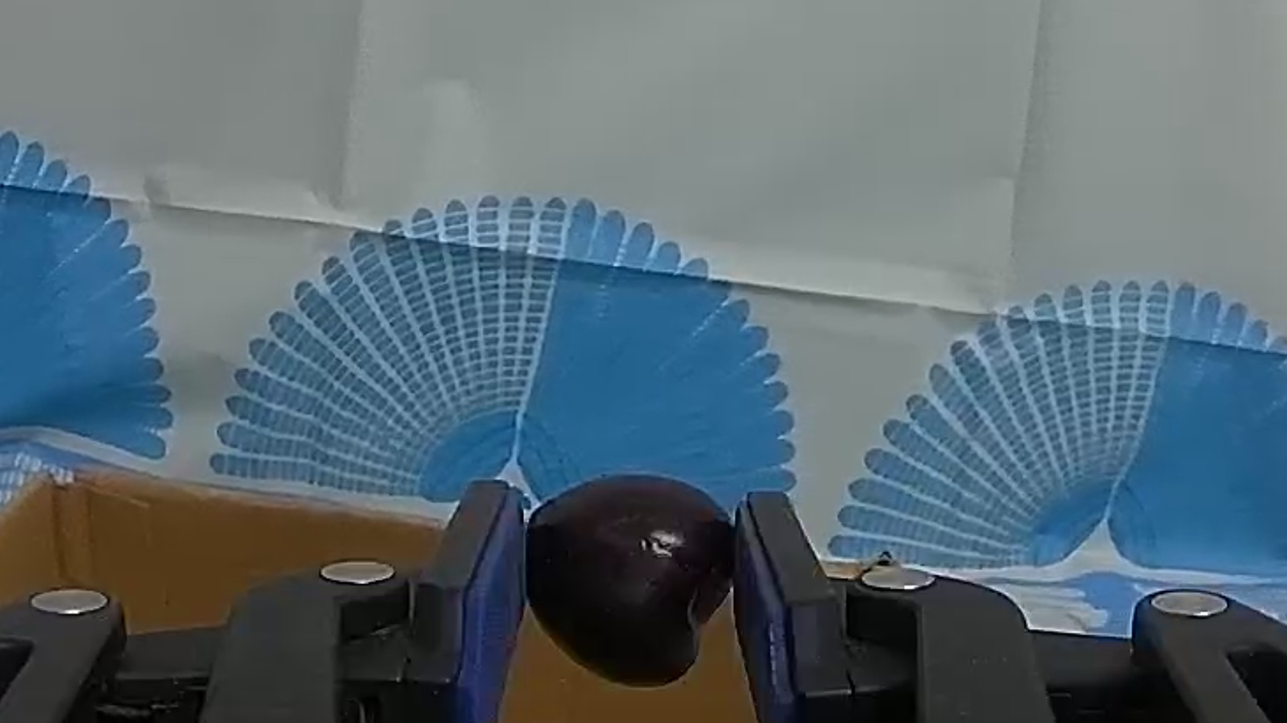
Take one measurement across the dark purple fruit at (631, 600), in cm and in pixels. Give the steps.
Real span ~ 2.3 cm
Edges: (631, 475), (631, 686)
Span in pixels = 686 - 475 = 211 px
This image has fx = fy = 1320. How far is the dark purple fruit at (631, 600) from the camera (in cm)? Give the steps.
Distance from the camera = focal length * real span / span in pixels = 1320 * 2.3 / 211 = 14.4 cm
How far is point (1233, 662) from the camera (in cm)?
8.5
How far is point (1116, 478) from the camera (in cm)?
62.7
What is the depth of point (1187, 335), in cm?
62.1
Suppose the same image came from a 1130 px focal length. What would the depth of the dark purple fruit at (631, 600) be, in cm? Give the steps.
Distance from the camera = focal length * real span / span in pixels = 1130 * 2.3 / 211 = 12.3 cm
